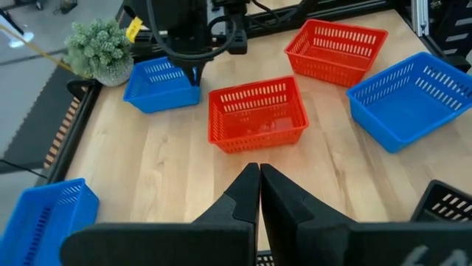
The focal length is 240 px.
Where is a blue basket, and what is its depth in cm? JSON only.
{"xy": [415, 96], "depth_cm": 39.6}
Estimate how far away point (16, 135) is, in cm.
187.7
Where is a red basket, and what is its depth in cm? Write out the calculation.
Location: (258, 114)
Endpoints: (250, 84), (261, 148)
Span in pixels = √((261 - 250)² + (148 - 84)²) = 65 px
True span ≈ 11.5 cm
Distance from the camera = focal length × true span / span in pixels = 240 × 11.5 / 65 = 42.5 cm
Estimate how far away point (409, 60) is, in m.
0.38
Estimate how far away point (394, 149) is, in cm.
33.4
